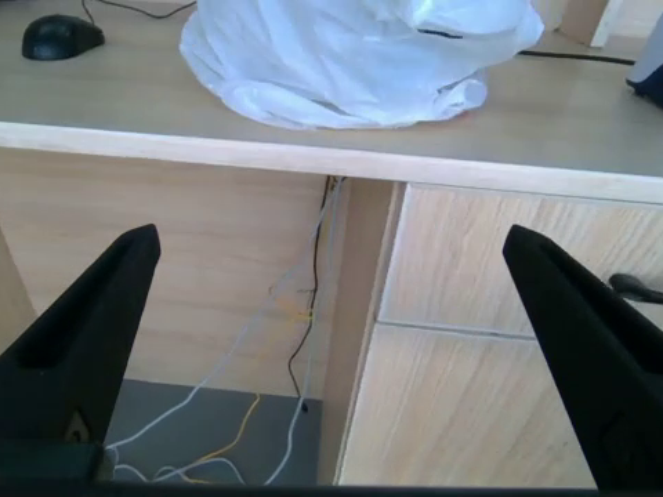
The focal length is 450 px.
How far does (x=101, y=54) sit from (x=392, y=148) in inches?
11.64

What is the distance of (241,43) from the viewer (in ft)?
0.980

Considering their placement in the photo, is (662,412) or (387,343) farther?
(387,343)

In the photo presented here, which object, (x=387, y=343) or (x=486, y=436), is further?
(x=486, y=436)

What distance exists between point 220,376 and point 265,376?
12.2 centimetres

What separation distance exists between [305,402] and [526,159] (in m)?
0.972

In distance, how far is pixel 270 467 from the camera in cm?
103.1

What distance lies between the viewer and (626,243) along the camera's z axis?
0.331 metres

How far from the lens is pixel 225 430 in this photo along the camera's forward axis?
1.079m

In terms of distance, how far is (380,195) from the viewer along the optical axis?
15.08 inches

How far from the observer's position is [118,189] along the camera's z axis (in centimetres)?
83.6

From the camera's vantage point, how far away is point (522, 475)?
523mm

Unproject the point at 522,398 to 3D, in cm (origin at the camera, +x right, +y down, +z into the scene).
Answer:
(18.1, 14.4, 44.2)

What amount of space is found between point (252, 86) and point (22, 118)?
0.159 meters

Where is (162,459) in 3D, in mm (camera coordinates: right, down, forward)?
(-400, 495, 1022)

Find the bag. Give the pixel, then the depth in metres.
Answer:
[358,54], 0.274 metres

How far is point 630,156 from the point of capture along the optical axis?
12.39 inches

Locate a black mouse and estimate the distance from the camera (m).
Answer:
(62, 33), 0.394 m

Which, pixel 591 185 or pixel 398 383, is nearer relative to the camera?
pixel 591 185
